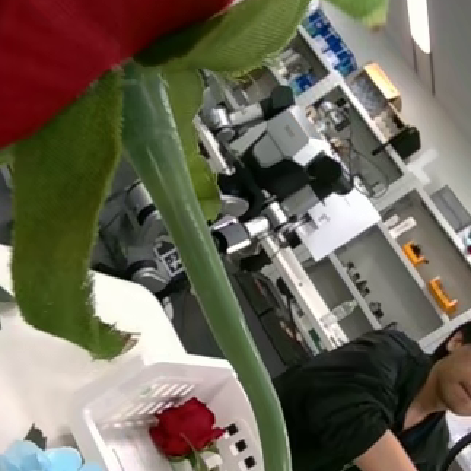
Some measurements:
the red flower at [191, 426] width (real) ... 8.4 cm.
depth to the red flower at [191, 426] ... 71.2 cm.
